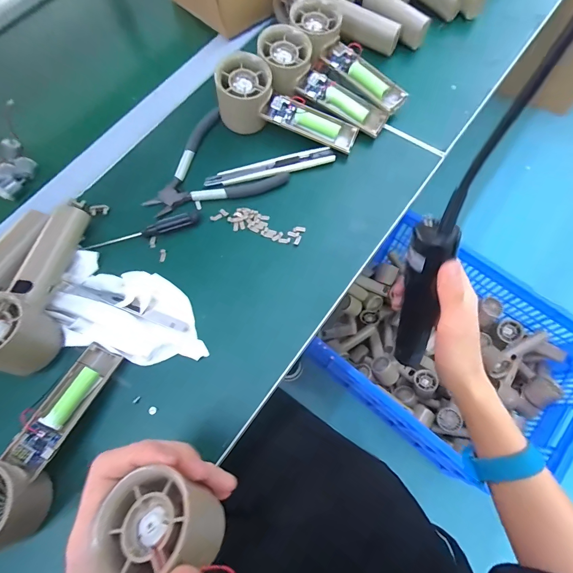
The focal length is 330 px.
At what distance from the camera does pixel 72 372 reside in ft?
0.92

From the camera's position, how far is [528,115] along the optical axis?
3.688ft

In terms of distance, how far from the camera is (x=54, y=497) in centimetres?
25.9

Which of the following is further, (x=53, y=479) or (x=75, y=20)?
(x=75, y=20)

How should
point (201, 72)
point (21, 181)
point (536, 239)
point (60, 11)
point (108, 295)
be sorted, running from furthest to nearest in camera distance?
point (536, 239), point (60, 11), point (201, 72), point (21, 181), point (108, 295)

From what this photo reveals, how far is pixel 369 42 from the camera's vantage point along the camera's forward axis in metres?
0.38

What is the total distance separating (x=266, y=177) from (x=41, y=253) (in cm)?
22.7

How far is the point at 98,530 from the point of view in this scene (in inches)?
7.30

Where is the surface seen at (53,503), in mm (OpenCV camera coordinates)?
(-186, 173, 260)

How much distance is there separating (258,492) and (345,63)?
0.49 metres

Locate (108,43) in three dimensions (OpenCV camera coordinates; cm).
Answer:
(-41.0, -56.1, 75.0)

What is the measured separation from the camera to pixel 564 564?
0.26 metres

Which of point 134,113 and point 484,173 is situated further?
point 484,173

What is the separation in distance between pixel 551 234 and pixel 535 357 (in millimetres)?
529

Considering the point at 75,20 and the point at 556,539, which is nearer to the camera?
the point at 556,539

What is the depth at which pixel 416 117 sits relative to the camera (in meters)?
0.45

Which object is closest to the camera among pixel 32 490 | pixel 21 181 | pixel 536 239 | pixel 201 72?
pixel 32 490

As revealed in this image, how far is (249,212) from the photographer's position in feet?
1.12

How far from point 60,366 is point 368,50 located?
0.48 m

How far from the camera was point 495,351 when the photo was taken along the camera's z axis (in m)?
0.77

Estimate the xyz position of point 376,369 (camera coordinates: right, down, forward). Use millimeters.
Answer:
(228, 210, 824)

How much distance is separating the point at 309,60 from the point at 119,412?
0.39m

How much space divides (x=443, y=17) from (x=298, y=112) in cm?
25.6
